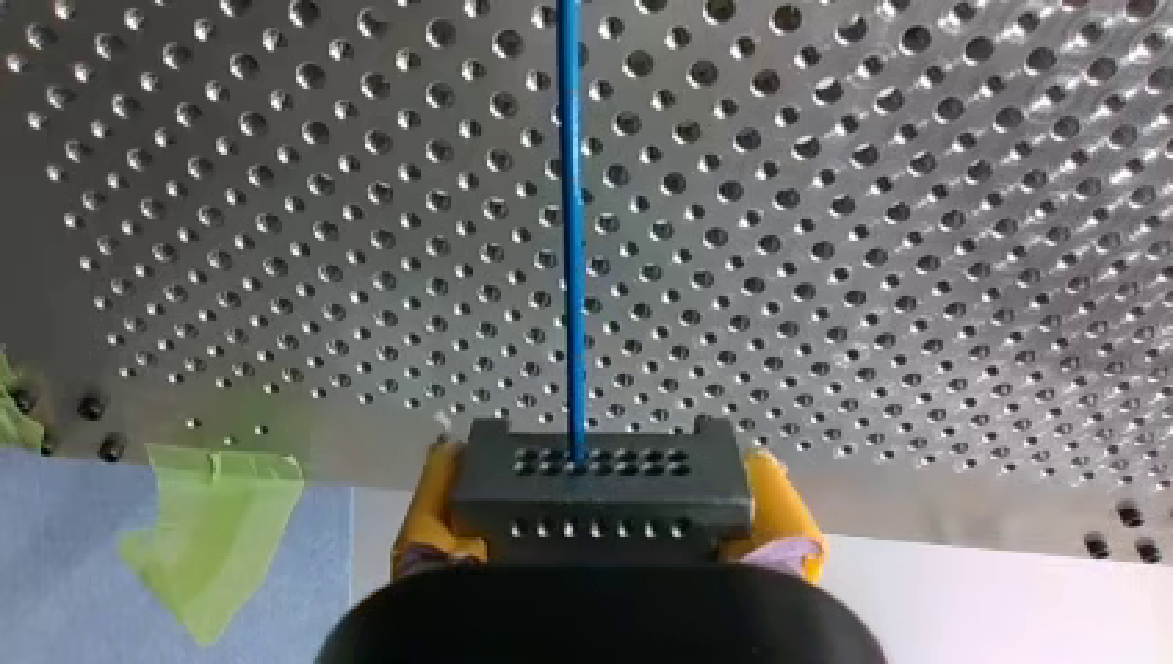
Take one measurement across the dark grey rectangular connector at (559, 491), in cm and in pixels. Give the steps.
Actual size ≈ 4.1 cm
Opposite edges: (454, 493), (748, 490)
Size in pixels = √((748 - 454)² + (493 - 490)²) = 294 px
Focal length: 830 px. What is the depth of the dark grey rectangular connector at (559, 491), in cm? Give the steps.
Distance from the camera = focal length · actual size / size in pixels = 830 · 4.1 / 294 = 11.6 cm
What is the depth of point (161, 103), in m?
0.271
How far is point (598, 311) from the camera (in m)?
0.333
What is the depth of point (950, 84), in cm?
26.1
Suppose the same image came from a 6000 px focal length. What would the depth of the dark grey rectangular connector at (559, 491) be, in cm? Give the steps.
Distance from the camera = focal length · actual size / size in pixels = 6000 · 4.1 / 294 = 83.7 cm
